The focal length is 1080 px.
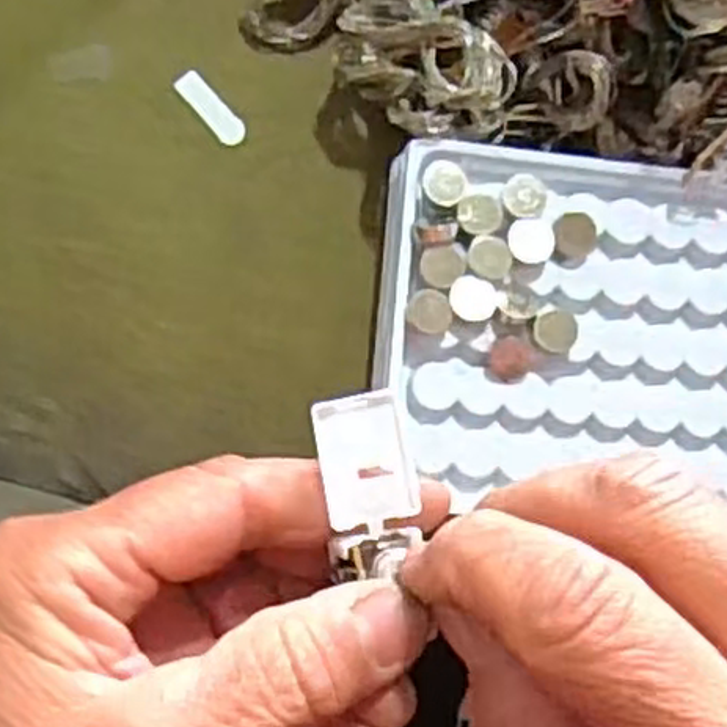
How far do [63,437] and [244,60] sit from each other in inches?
4.54

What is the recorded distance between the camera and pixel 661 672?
170 mm

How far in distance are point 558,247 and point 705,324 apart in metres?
0.047

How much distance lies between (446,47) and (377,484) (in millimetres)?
118

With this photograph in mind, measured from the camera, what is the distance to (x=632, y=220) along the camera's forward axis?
0.284 m

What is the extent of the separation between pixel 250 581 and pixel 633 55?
174 mm

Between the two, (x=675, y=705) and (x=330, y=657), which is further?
(x=330, y=657)

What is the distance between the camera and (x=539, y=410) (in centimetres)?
27.5

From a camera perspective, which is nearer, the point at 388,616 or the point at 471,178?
the point at 388,616

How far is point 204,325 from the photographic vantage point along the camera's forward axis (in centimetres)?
28.9

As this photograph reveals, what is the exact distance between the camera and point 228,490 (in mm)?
218

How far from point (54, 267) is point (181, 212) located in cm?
3.8

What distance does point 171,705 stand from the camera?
0.630 ft

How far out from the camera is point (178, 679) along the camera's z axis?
198 millimetres

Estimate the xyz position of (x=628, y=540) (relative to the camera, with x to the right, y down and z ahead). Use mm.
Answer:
(46, 31, 188)

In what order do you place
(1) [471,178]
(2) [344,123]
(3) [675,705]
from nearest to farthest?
(3) [675,705] → (1) [471,178] → (2) [344,123]

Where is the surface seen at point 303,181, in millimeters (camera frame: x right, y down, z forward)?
(-17, -50, 301)

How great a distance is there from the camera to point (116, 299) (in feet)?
0.951

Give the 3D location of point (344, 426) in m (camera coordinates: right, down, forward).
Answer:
(-0.004, 0.013, 0.225)

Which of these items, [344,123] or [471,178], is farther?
[344,123]

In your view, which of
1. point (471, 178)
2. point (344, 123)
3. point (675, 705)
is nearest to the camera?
point (675, 705)

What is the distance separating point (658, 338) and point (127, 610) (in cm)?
15.5

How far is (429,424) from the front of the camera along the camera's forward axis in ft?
0.901
